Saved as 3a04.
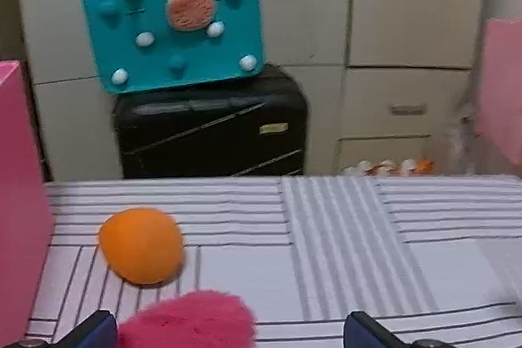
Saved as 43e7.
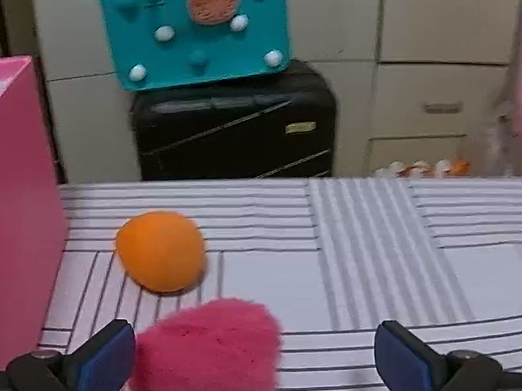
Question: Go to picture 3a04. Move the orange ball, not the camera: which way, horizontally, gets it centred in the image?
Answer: right

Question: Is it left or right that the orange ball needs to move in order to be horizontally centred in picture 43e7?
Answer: right

